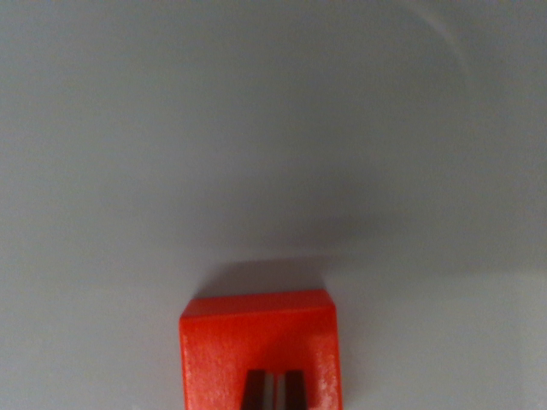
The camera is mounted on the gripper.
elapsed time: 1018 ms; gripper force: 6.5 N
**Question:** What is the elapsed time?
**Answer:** 1018 ms

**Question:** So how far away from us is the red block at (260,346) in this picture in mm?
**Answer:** 149 millimeters

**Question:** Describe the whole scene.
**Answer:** A smooth, pale grey surface fills most of the view, with soft shadows and a faint curved mark near the top right. A red block lies at the bottom, partly cut off by the edge of the picture. Two dark gripper fingers overlap its lower part.

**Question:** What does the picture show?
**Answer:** A red block sits on a plain grey surface, with dark gripper fingers in front of it at the bottom edge.

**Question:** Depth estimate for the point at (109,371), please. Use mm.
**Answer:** 168 millimeters

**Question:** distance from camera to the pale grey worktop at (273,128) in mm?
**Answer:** 164 millimeters

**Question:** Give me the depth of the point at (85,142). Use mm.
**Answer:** 163 millimeters

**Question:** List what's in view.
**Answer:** Red block, grey surface, dark gripper fingers

